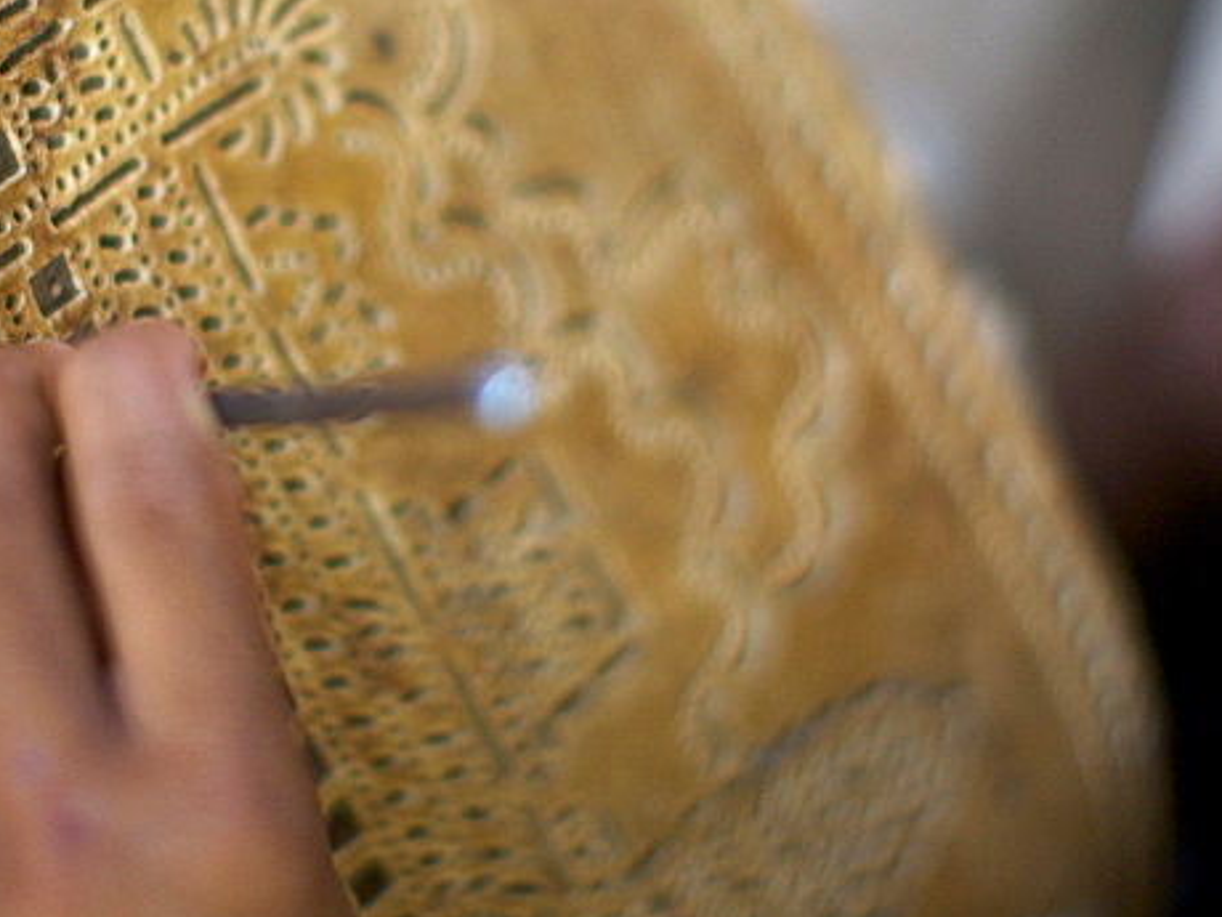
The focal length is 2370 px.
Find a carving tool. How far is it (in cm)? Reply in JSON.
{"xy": [394, 397], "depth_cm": 39.9}
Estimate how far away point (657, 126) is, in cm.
50.8
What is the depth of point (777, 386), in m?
0.53
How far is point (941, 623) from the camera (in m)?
0.56
